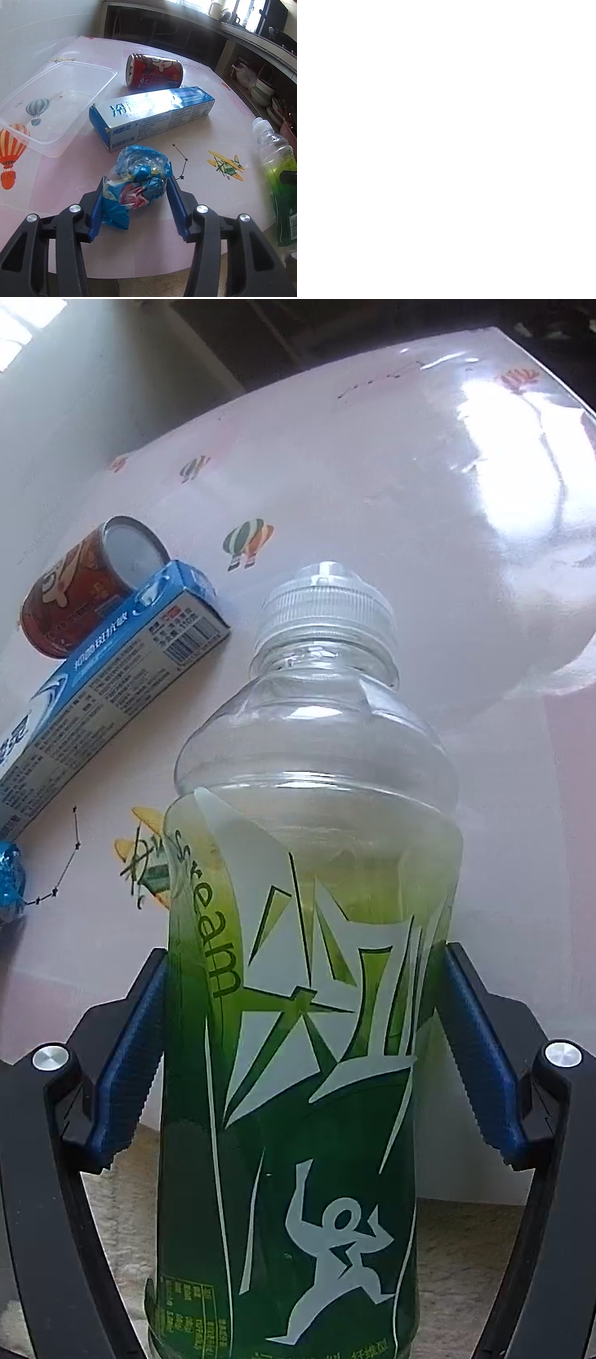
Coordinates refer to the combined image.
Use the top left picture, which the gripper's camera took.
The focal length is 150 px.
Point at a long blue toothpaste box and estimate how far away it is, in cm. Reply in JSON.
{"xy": [148, 112], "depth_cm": 16.1}
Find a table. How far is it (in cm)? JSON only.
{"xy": [197, 137], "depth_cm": 20.2}
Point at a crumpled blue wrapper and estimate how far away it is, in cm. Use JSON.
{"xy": [140, 175], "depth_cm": 10.1}
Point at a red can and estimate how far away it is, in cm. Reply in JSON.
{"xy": [154, 71], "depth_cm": 21.5}
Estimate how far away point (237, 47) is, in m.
0.709
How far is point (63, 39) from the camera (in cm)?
39.9
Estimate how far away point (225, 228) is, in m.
0.062
